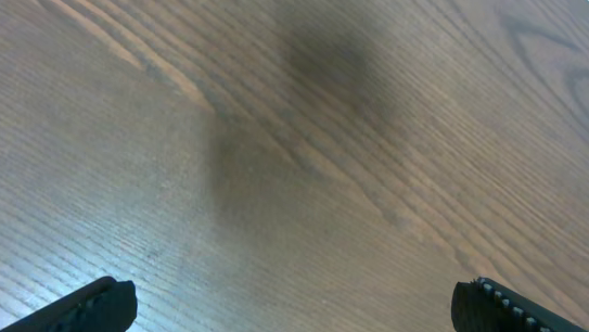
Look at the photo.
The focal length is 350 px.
The depth at the surface at (487, 120) is three hundred forty-two millimetres.
Looking through the camera, the surface at (340, 0) is about three hundred twelve millimetres away.
Weighing the surface at (97, 22) against the surface at (484, 242) for camera distance, the nearer is the surface at (97, 22).
The depth of the surface at (463, 327) is ninety-nine millimetres.
Along the camera's viewing axis, the surface at (310, 177) is two hundred eighty-five millimetres out.
Relative to the camera, the surface at (319, 109) sits at a depth of two hundred ninety-four millimetres.
Going straight from the surface at (97, 22) to the surface at (310, 177) covers one hundred ninety-four millimetres.
